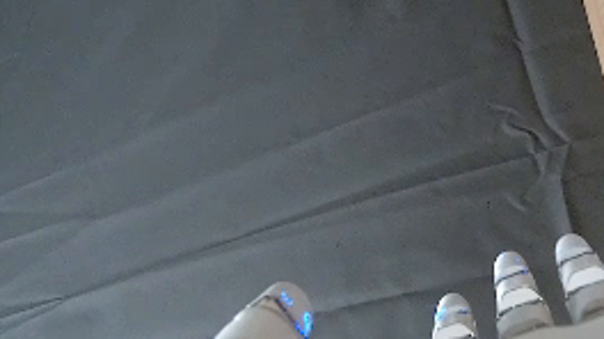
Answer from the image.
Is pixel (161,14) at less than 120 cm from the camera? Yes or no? Yes
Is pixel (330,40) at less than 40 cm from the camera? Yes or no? No
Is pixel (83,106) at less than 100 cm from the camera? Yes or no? Yes
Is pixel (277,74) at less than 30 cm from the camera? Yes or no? No
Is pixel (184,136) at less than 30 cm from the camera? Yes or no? No
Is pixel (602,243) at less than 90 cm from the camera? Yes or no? Yes
